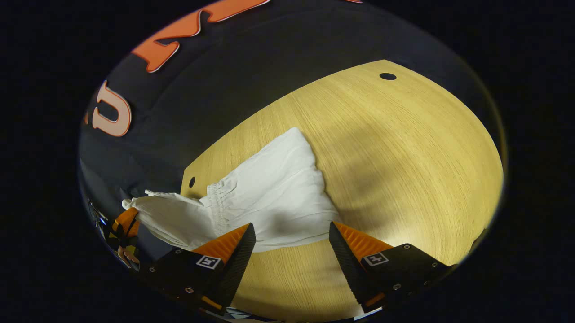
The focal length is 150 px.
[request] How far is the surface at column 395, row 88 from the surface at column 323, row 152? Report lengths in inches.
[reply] About 11.6 inches
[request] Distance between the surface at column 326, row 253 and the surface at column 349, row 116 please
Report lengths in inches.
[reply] About 12.0 inches
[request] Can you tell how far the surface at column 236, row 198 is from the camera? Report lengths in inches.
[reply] About 12.5 inches
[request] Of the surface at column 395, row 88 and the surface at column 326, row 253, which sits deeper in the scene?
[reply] The surface at column 395, row 88
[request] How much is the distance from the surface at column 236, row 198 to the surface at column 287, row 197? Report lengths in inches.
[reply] About 6.0 inches
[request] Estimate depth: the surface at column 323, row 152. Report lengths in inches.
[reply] About 10.7 inches
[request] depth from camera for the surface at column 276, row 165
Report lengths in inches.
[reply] About 11.3 inches
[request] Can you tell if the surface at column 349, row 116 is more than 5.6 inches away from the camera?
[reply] Yes
